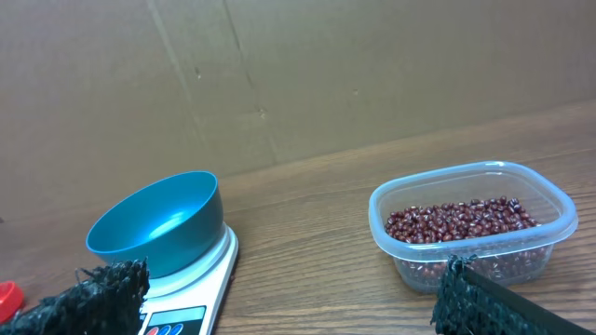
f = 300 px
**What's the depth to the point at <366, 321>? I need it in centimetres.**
27.6 centimetres

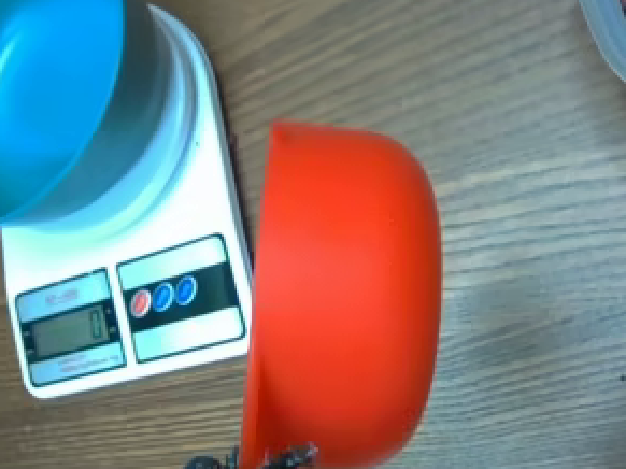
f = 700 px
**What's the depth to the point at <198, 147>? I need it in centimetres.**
36.6 centimetres

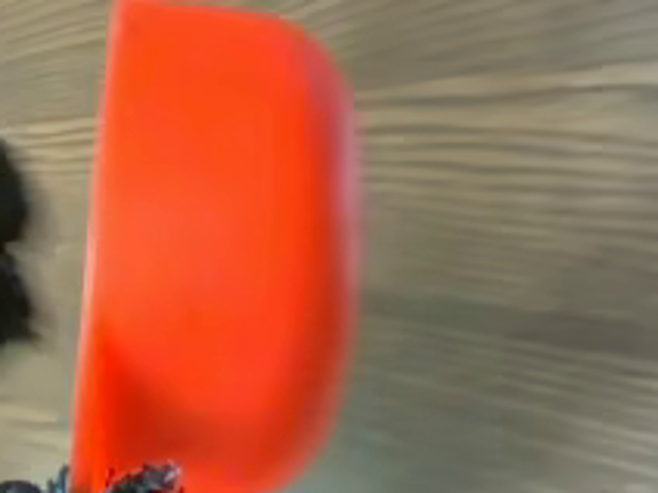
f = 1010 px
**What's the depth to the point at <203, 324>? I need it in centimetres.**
9.8 centimetres

